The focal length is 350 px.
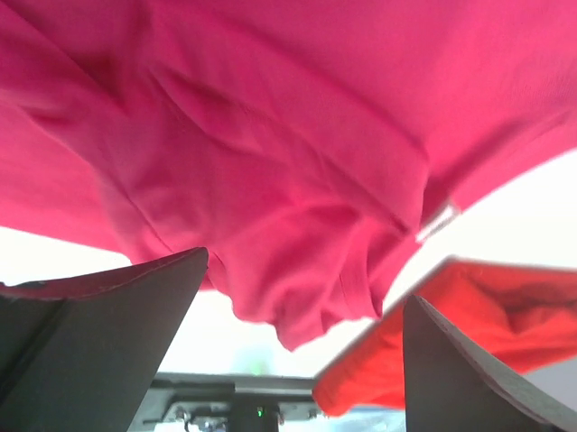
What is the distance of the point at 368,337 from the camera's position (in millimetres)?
325

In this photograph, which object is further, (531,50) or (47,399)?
(531,50)

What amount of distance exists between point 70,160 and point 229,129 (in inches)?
2.62

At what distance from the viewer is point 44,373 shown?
0.206 ft

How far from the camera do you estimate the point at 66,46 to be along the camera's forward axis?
115 mm

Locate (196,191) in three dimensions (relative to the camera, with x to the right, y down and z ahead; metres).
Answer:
(-0.044, -0.011, 0.167)

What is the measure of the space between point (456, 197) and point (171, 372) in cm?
26.0

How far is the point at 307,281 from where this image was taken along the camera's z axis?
0.215 meters

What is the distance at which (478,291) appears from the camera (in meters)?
0.287

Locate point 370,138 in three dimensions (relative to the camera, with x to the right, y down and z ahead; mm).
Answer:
(40, -38, 174)

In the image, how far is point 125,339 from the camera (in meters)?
0.090

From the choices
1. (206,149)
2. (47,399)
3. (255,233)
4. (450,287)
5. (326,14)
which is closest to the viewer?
(47,399)

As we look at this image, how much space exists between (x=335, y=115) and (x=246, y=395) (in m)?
0.323

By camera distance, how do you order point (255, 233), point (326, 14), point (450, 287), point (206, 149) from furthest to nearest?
point (450, 287) > point (255, 233) > point (206, 149) > point (326, 14)

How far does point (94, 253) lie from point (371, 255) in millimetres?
159

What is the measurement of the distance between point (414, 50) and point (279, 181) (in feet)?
0.277

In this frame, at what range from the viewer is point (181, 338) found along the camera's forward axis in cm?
25.9

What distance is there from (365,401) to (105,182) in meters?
0.338

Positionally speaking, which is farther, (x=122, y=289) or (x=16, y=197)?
(x=16, y=197)

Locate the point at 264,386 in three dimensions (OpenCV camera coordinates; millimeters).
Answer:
(-26, 181, 369)

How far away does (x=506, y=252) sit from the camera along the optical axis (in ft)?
0.995

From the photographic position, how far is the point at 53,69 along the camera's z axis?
0.118m

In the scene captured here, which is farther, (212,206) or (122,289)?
(212,206)
